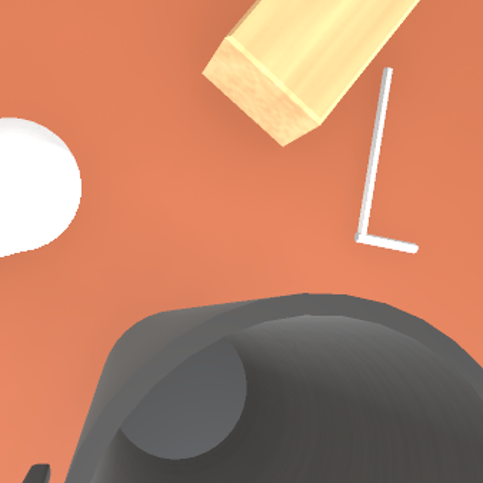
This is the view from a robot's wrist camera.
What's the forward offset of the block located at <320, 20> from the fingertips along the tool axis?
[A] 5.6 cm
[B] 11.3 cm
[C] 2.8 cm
A

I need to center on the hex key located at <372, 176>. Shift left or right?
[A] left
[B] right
B

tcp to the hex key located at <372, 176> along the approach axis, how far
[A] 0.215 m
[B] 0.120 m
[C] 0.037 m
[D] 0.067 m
D

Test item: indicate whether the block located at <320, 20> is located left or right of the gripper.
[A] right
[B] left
A

